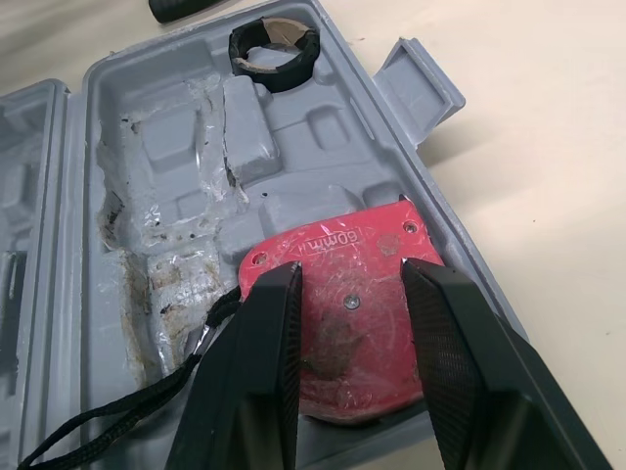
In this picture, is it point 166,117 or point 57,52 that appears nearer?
point 166,117

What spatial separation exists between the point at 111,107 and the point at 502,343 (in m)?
0.20

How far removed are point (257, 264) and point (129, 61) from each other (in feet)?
0.48

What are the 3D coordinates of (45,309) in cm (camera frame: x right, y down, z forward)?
(-8.9, 2.4, 12.5)

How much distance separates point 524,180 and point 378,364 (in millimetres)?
93

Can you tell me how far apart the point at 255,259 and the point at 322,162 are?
5.2cm

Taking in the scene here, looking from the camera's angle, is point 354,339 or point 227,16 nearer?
point 354,339

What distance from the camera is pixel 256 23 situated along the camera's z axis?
7.40 inches

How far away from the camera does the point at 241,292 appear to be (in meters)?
0.12

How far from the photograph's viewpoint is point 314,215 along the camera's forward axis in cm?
12.8

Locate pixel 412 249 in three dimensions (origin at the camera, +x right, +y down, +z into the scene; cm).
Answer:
(2.8, 0.3, 11.1)

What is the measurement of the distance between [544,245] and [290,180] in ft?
0.30

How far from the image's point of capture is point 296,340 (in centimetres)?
8.8

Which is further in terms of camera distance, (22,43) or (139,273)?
(22,43)

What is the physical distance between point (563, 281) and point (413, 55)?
90 millimetres

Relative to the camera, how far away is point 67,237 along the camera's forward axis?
0.464 ft

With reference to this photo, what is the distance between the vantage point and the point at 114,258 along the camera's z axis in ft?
0.44

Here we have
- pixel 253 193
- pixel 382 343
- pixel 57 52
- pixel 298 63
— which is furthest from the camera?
pixel 57 52

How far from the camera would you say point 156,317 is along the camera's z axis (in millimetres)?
128

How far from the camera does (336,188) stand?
0.13 metres

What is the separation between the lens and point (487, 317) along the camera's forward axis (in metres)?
0.07

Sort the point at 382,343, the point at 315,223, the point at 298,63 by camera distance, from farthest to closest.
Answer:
the point at 298,63, the point at 315,223, the point at 382,343

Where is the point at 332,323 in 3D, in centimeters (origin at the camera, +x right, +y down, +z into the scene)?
(0.4, 2.3, 10.2)
